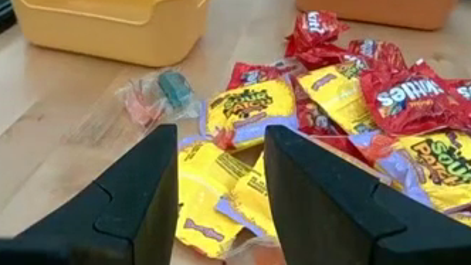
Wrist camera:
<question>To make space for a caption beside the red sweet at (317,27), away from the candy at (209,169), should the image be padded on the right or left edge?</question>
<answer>right</answer>
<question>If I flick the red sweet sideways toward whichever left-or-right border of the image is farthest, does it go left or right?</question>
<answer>left</answer>
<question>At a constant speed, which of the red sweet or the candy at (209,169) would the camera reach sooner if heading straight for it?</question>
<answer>the candy</answer>
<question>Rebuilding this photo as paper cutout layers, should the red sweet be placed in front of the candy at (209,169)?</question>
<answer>no</answer>
